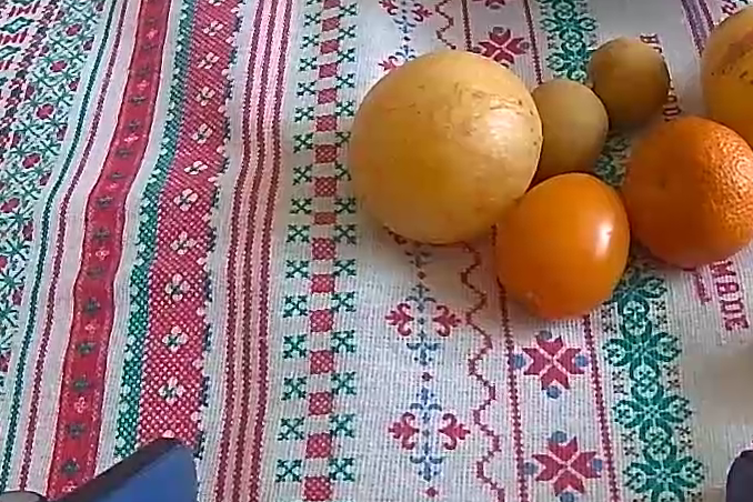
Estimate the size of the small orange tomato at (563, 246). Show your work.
Real size ≈ 3.6 cm
Endpoints: (521, 303), (608, 187)
Size in pixels = √((608 - 521)² + (303 - 187)²) = 145 px
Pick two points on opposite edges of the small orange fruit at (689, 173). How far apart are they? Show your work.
Real size ≈ 3.7 cm
Endpoints: (674, 119), (714, 261)
Size in pixels = √((714 - 674)² + (261 - 119)²) = 148 px
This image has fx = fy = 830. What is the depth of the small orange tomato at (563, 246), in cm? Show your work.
Depth = focal length · real size / size in pixels = 830 · 3.6 / 145 = 20.6 cm
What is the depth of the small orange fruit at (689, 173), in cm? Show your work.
Depth = focal length · real size / size in pixels = 830 · 3.7 / 148 = 20.8 cm
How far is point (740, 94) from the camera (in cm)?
20.1
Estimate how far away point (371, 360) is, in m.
0.200
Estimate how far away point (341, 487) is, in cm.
18.2
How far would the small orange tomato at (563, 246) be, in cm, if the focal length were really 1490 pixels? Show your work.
Depth = focal length · real size / size in pixels = 1490 · 3.6 / 145 = 37.0 cm
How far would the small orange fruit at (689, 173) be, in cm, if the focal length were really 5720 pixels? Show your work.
Depth = focal length · real size / size in pixels = 5720 · 3.7 / 148 = 143.0 cm
